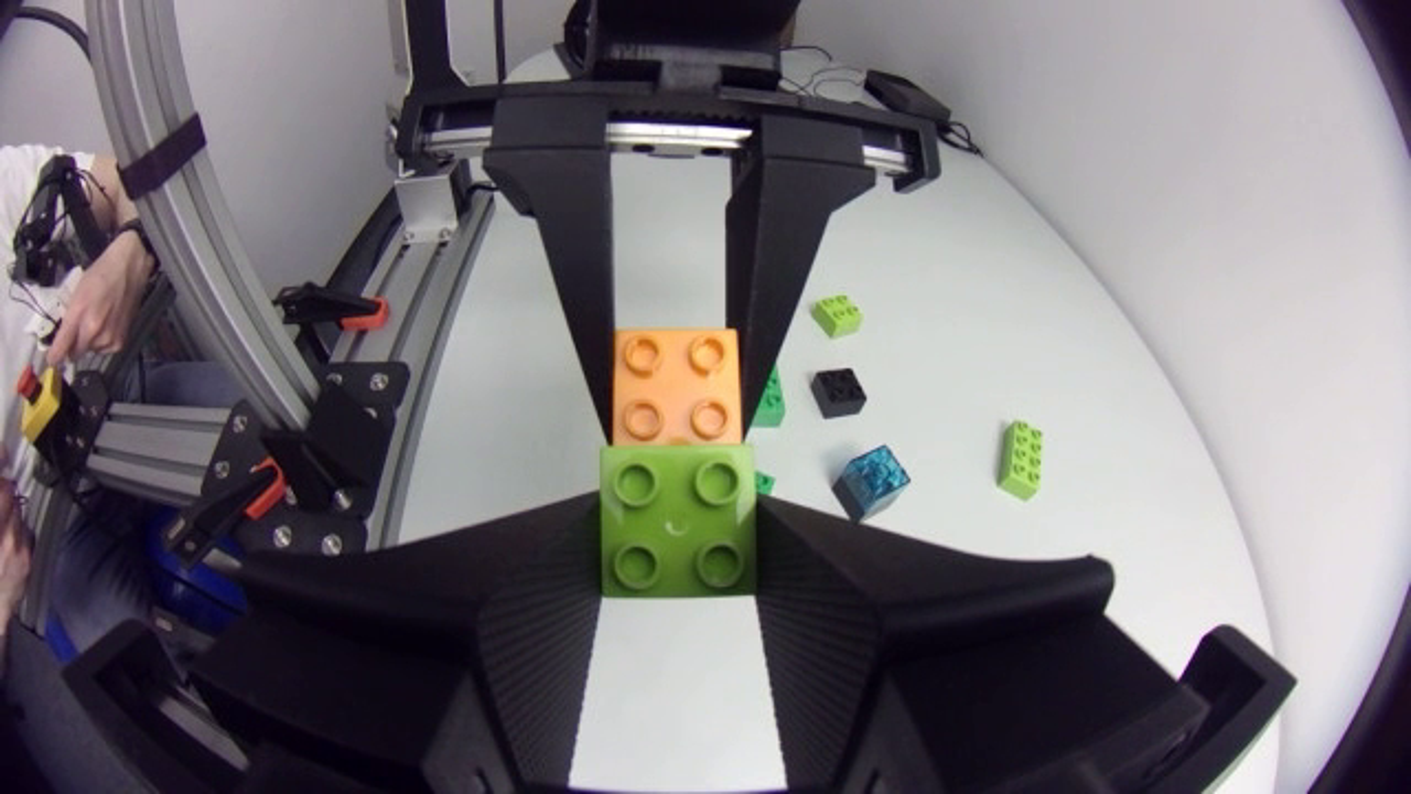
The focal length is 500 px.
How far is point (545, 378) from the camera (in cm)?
36.9
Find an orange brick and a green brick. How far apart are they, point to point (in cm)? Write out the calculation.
Orange brick: at (680, 387), depth ~ 12.1 cm
Green brick: at (682, 519), depth ~ 9.4 cm
Offset across the image ~ 2.5 cm
Depth offset = 12.1 - 9.4 = 2.7 cm
Distance = sqrt(offset across the image**2 + depth offset**2) = sqrt(2.5**2 + 2.7**2) = 3.7 cm
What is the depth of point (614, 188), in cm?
56.9
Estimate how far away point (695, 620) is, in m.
0.262
